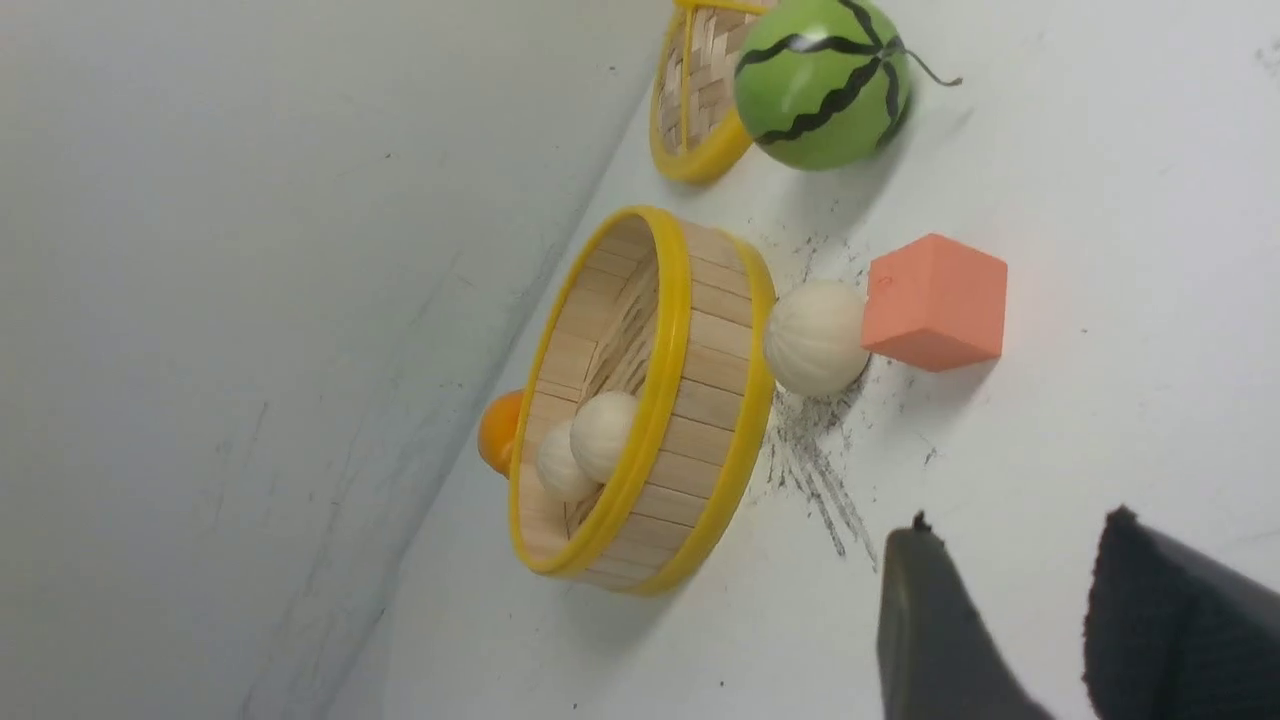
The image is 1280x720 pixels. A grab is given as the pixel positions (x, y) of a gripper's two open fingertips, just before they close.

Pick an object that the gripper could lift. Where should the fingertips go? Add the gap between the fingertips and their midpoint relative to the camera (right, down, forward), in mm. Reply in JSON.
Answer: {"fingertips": [[941, 425], [985, 198]], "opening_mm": 83, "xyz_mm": [108, -23, 323]}

